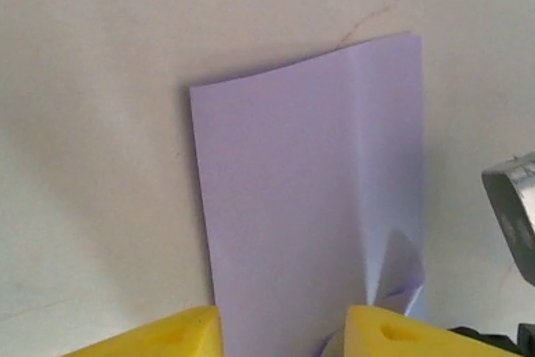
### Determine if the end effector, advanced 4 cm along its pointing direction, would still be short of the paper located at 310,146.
yes

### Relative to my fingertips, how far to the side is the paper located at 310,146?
right by 0.9 cm

